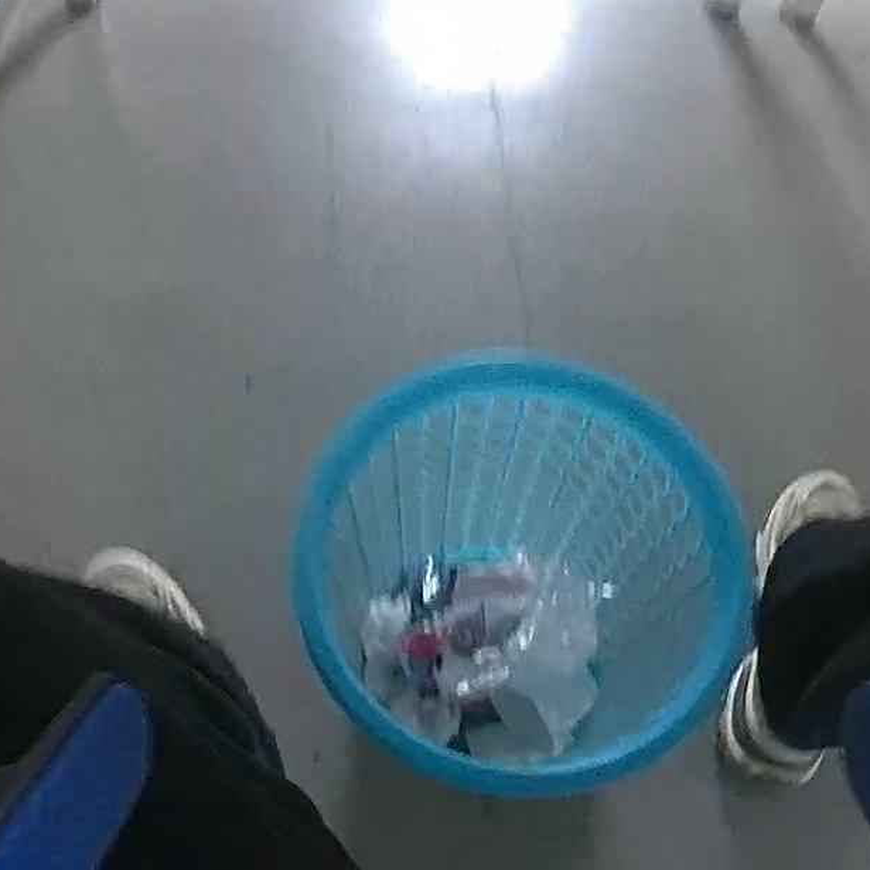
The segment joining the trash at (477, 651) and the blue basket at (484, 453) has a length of 144 mm.
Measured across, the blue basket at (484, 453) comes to 265 mm.
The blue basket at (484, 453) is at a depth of 616 mm.
